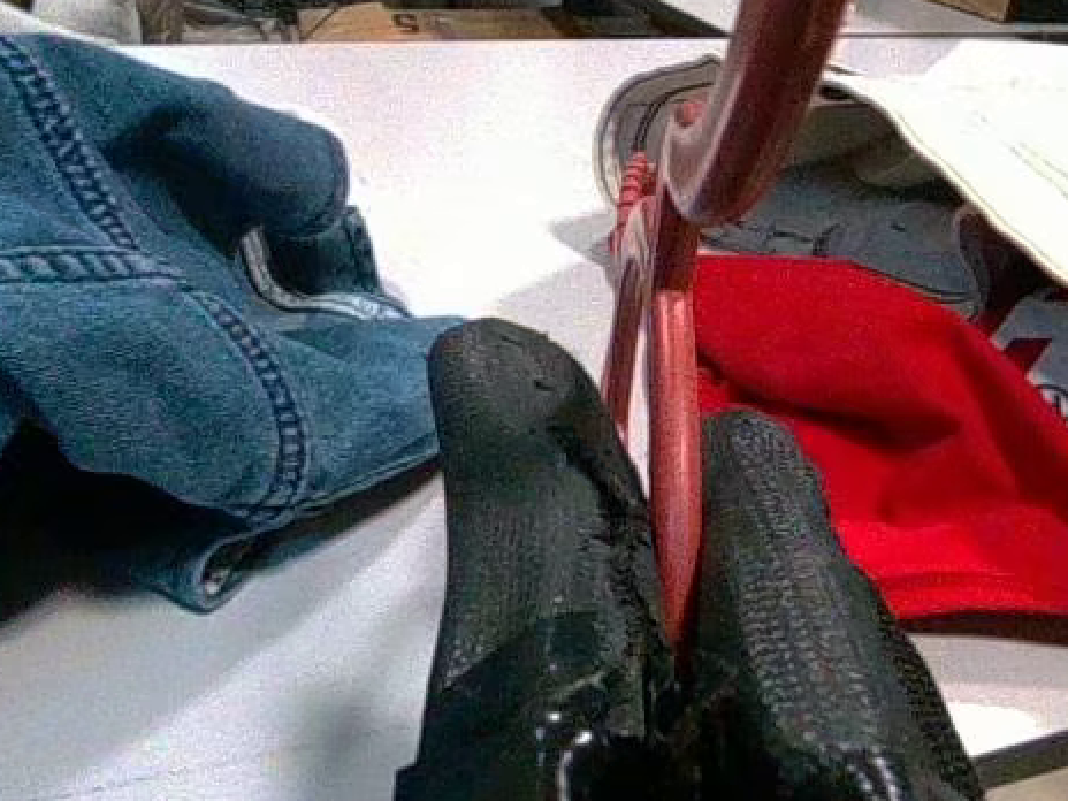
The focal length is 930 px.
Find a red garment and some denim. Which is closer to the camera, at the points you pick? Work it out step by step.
Red garment: pixel (974, 505), depth ~ 27.2 cm
Denim: pixel (100, 252), depth ~ 20.0 cm
Compare the depths: 20.0 < 27.2
Closer: denim
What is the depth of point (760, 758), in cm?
5.6
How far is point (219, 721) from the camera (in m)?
0.211
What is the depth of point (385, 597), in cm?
24.7
